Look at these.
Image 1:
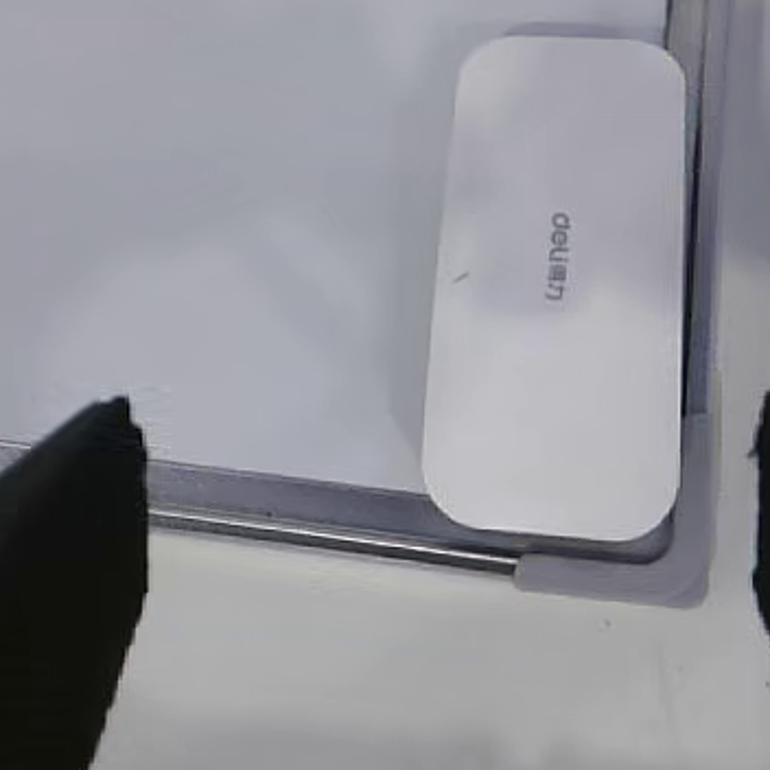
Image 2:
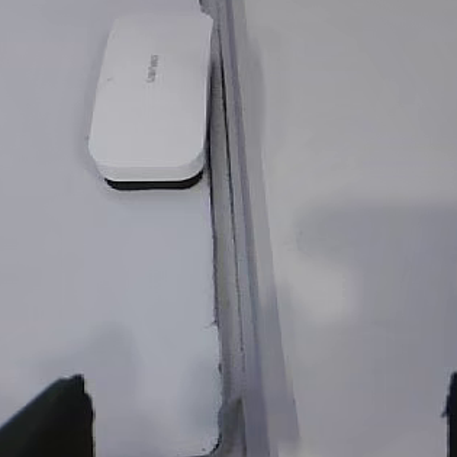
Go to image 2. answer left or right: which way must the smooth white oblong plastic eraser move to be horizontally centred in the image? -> right
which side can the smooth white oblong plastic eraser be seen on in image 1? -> right
